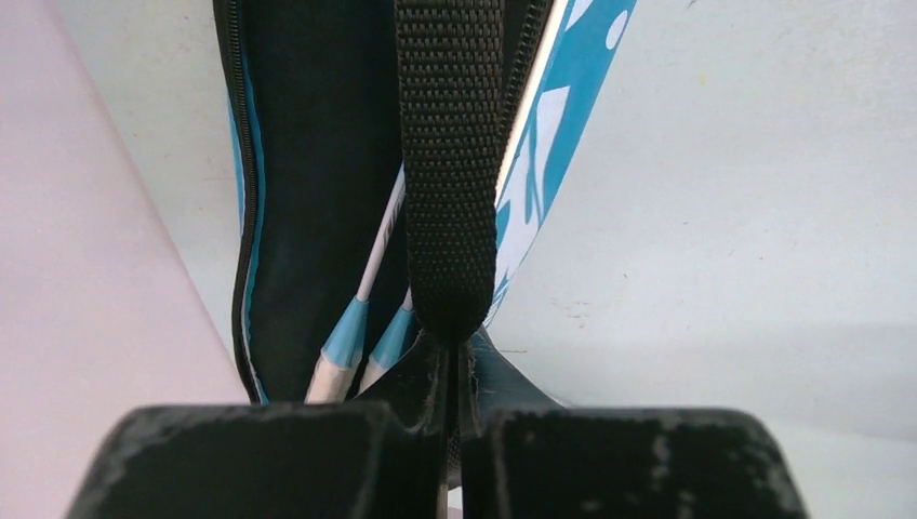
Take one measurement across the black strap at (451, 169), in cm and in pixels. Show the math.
True span: about 2.2 cm
Edge pixels: (404, 171), (497, 169)
Apparent span = sqrt((497 - 404)^2 + (171 - 169)^2) = 93 px
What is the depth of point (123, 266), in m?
0.484
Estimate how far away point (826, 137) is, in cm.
25.6
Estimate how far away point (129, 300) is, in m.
0.490
